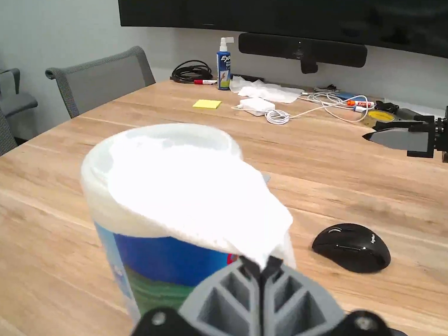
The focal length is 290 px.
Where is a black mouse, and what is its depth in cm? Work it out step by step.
Pixel: (352, 246)
Edge pixels: (323, 230), (387, 265)
Apparent span = √((387 − 323)² + (265 − 230)²) = 73 px
Physical span ≈ 9.7 cm
Distance = focal length × physical span ÷ apparent span = 290 × 9.7 ÷ 73 = 38.5 cm
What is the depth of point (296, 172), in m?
0.60
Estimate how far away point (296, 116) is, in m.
0.88
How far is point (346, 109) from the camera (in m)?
0.98
